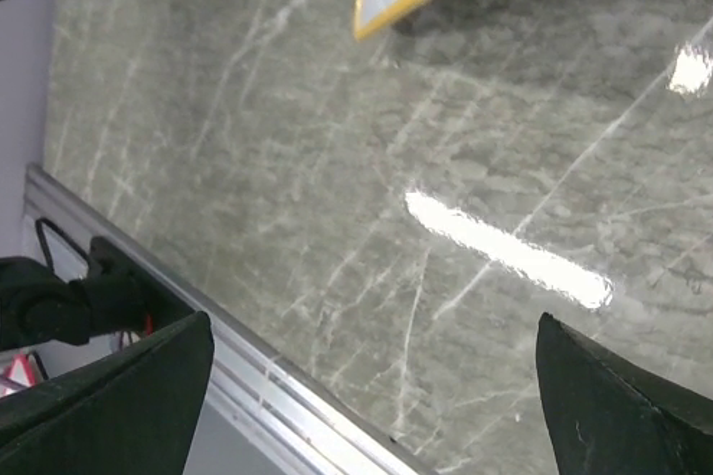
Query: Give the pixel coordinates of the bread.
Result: Not found
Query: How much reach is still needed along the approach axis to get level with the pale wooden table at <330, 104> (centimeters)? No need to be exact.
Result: Not in this picture
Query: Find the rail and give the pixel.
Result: <339, 442>
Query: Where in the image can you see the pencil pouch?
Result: Not in the image
